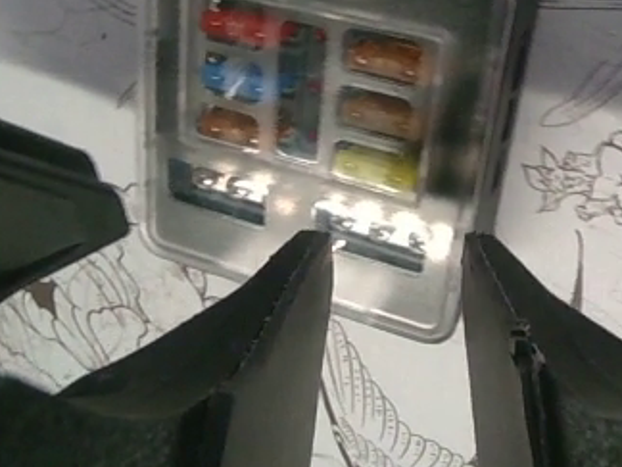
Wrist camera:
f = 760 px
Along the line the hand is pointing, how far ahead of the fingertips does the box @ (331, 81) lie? Measured along the approach axis, the fingertips are short of the box @ (331, 81) by 3.7 centimetres.
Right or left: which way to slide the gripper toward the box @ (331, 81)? With respect to the fingers, the box @ (331, 81) is located on the left.
